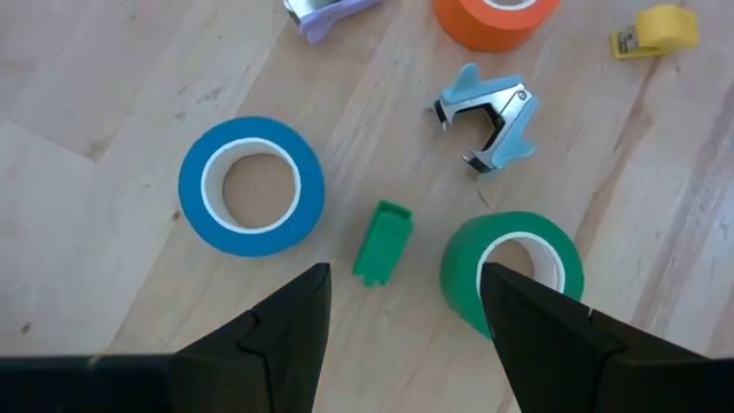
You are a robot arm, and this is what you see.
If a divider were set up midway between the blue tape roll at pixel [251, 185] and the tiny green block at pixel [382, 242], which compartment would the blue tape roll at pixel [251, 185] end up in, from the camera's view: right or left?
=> left
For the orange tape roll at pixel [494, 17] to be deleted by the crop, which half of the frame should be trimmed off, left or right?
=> right
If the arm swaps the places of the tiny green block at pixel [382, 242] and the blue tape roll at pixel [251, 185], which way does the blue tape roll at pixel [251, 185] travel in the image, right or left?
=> right
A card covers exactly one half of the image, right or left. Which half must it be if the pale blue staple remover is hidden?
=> right
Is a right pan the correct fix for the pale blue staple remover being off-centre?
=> yes
